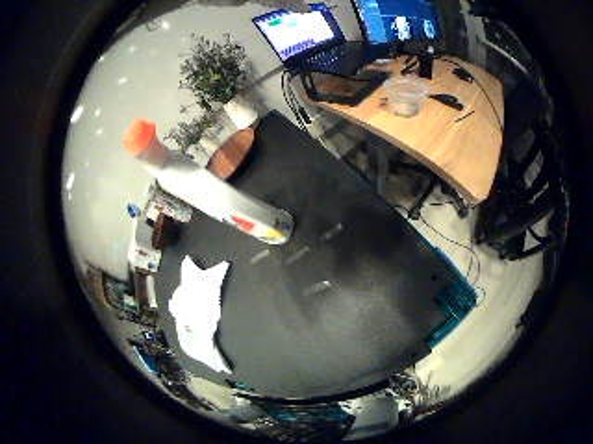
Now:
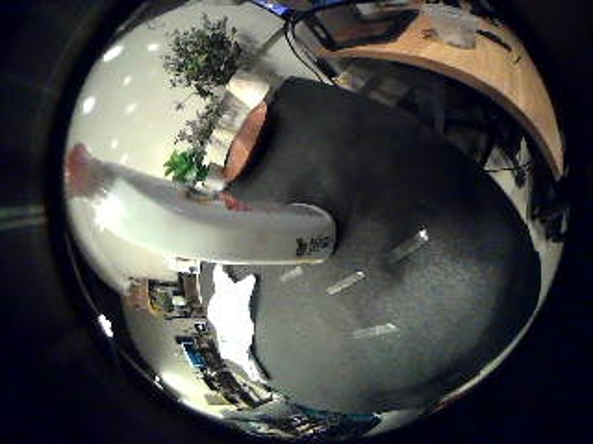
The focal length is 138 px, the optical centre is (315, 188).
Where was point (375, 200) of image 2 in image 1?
[317, 210]
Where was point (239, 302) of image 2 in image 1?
[210, 288]
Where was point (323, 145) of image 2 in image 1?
[292, 174]
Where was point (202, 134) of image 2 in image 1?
[190, 138]
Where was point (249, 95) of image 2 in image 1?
[239, 118]
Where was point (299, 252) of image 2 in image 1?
[276, 225]
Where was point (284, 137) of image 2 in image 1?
[264, 162]
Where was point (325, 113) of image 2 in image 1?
[296, 153]
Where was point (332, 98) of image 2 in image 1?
[303, 143]
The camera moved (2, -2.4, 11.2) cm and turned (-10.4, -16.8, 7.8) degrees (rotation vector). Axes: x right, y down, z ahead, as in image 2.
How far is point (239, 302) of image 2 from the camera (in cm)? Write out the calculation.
In image 1: (210, 288)
Lens distortion: too large to triangulate
Estimated depth ≈ 20.4 cm
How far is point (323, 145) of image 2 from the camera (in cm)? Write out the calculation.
In image 1: (292, 174)
Lens distortion: small
Corrected for the turn = (292, 174) rotated by (10.4, 16.8, -7.8) degrees = (329, 149)
Shift in x = 329 − 323 = 6 px, too small to triangulate
Estimated depth ≈ 20.7 cm
